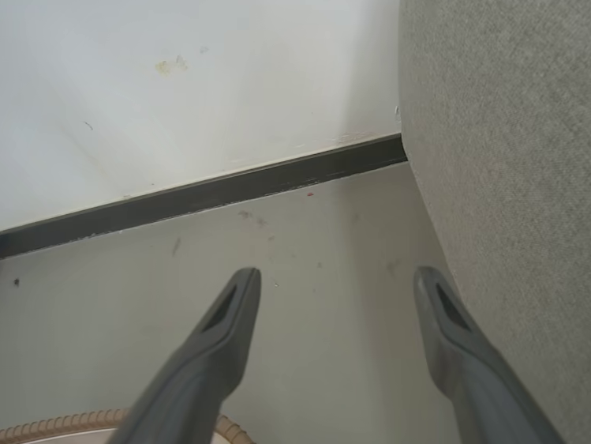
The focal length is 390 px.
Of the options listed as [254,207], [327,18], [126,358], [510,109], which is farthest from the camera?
[254,207]

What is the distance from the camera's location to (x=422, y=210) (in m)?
0.522

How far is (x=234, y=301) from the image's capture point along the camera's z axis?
9.6cm

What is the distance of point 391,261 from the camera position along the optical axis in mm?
486

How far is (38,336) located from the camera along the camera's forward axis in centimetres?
57.7

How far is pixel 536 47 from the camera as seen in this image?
0.148 meters

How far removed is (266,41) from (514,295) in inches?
15.35

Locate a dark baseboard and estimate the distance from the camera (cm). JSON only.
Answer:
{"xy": [201, 195], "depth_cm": 62.5}

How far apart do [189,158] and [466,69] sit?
44.2 cm

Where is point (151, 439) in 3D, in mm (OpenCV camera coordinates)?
(-23, 35, 62)

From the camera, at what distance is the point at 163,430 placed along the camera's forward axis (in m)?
0.064

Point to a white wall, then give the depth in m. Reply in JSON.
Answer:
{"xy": [83, 73], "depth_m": 0.487}

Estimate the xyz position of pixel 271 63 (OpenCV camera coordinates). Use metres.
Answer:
(-0.025, -0.181, 0.478)

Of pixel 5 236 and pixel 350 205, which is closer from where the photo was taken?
pixel 350 205

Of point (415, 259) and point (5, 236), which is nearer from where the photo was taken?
point (415, 259)

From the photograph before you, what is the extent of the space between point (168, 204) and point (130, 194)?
5.4cm

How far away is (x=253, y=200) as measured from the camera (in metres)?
0.633

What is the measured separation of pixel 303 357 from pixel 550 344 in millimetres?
325

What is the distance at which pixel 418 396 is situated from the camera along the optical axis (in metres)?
0.369
